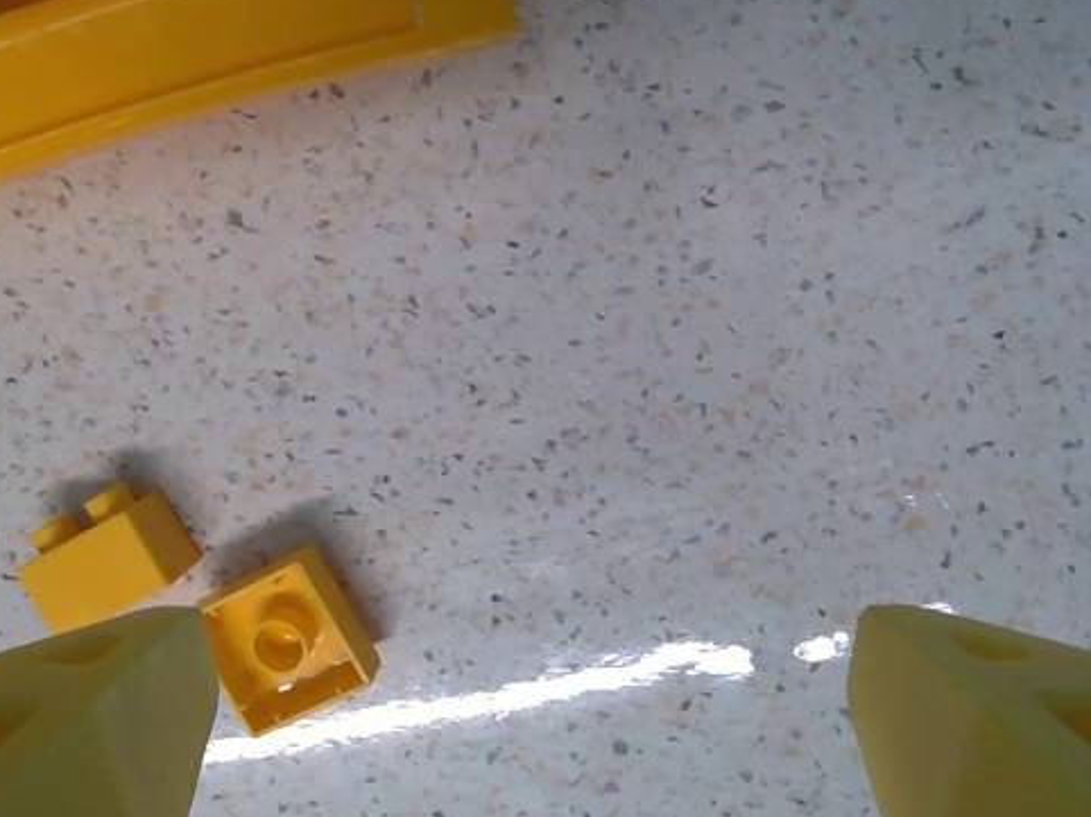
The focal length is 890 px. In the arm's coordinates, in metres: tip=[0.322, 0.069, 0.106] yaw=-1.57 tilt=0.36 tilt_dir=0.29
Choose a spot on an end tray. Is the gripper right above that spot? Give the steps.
End tray: at (152, 32)
Where the gripper would land: (576, 433)
Error right in the image ~ -0.065 m
Error up in the image ~ 0.076 m
Image right, in the arm's axes = (cos(yaw), sin(yaw)) = (cos(-1.57), sin(-1.57)) = (0.001, -1.000)
Image up, in the arm's axes = (-sin(yaw), cos(yaw)) = (1.000, 0.001)
Move = error right * image right + error up * image up = -0.065 * (0.001, -1.000) + 0.076 * (1.000, 0.001) = (0.076, 0.065) m
Target = tip + move = (0.322, 0.069) + (0.076, 0.065) = (0.398, 0.134) m
Distance to move = sqrt(0.076**2 + 0.065**2) = 0.100 m
Lined up (within 0.02 m)? 0.100 >= 0.02, so no
